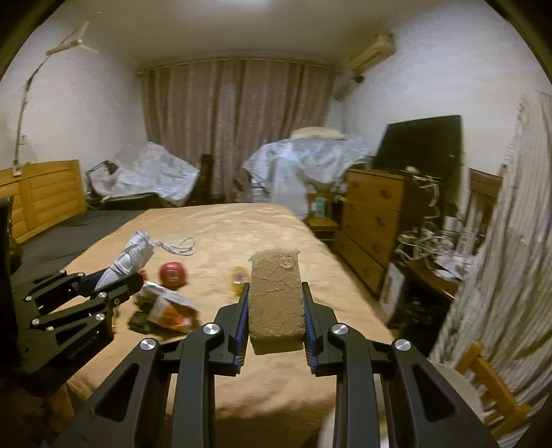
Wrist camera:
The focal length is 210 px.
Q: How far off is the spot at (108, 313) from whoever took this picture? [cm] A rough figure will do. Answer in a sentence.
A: The spot at (108, 313) is at a depth of 10cm.
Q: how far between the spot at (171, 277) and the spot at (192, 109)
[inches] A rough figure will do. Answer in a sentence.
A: As the crow flies, the spot at (171, 277) to the spot at (192, 109) is 105in.
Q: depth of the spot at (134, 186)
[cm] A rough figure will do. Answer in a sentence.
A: The depth of the spot at (134, 186) is 180cm.
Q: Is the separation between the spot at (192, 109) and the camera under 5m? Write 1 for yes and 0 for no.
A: 1
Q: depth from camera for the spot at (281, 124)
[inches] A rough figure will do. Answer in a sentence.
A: From the lens, the spot at (281, 124) is about 102in away.
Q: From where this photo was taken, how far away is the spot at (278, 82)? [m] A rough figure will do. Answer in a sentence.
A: Seen from the camera, the spot at (278, 82) lies at a depth of 2.36m.
